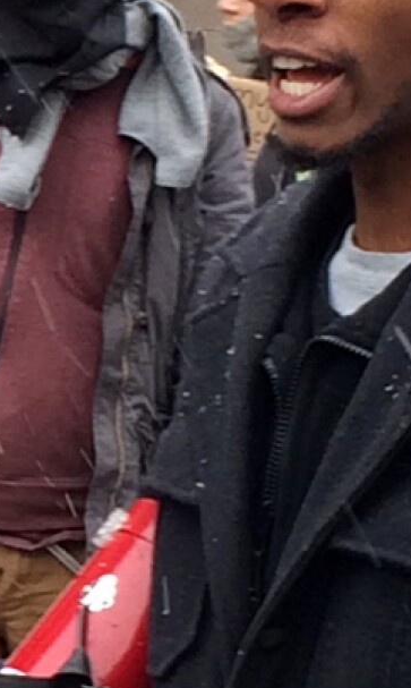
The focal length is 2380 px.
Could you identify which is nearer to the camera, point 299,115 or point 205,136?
point 299,115

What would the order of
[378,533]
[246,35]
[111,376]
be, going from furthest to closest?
[246,35] → [111,376] → [378,533]

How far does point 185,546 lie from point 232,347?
7.0 inches

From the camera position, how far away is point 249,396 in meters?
2.00

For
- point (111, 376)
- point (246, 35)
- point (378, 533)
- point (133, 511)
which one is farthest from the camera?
point (246, 35)

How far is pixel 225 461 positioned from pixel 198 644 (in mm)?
164

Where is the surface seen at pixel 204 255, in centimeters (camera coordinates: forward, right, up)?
(417, 0, 15)

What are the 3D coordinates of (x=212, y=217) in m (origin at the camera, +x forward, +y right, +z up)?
(4.20, 0.01, 0.22)

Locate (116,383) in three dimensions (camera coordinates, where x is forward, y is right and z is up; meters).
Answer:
(4.04, -0.15, -0.07)

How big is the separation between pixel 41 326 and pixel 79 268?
0.40 feet

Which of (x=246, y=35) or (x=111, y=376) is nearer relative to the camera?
(x=111, y=376)

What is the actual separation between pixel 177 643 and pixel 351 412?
28 centimetres

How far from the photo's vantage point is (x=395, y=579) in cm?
184

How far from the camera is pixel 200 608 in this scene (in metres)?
2.02

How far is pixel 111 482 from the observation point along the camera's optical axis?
4020mm

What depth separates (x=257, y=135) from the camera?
22.1 ft

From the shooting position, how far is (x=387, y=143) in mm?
1935

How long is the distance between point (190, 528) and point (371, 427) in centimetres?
25

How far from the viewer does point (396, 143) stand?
1.94 meters

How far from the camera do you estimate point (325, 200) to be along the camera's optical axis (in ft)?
6.91

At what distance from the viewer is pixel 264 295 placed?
206 cm

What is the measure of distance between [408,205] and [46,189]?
2113 mm
